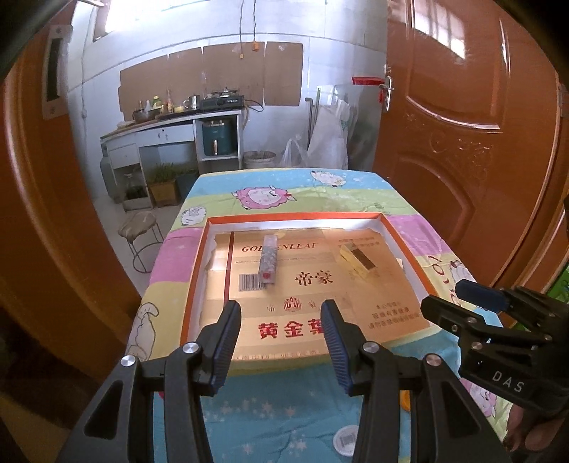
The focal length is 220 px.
how far between the floral-patterned box at pixel (268, 257) and the spot at pixel (217, 383) Answer: Roughly 215 mm.
How far off is the spot at pixel (228, 153) from the spot at pixel (432, 254)? Answer: approx 1601 mm
What is the depth value of the floral-patterned box at pixel (268, 257)? Answer: Around 279 mm.
